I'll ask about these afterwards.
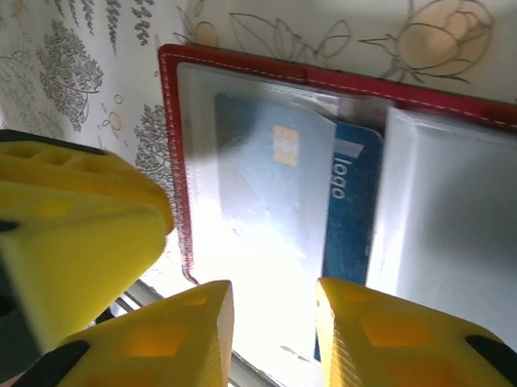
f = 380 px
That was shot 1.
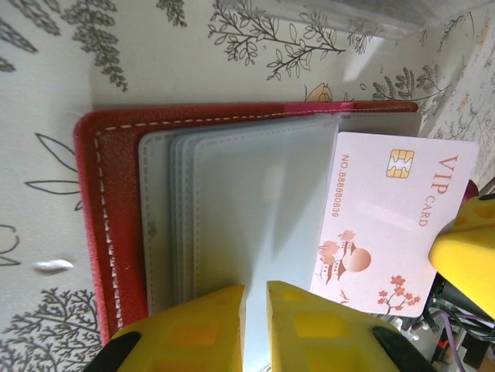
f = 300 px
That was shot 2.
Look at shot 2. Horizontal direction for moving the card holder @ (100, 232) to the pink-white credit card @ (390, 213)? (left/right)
right
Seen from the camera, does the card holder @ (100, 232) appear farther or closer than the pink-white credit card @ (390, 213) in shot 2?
closer
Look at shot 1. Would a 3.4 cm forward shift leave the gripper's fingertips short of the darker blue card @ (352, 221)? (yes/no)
no
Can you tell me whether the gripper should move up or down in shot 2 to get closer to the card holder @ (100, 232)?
up
